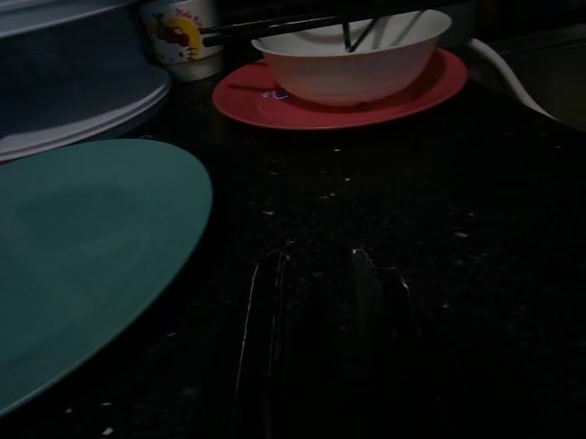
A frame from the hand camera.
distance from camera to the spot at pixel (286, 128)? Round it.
0.26 m.

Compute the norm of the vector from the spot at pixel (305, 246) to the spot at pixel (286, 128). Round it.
Around 0.11 m, point to point.

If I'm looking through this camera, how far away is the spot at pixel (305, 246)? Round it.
Looks like 0.18 m.

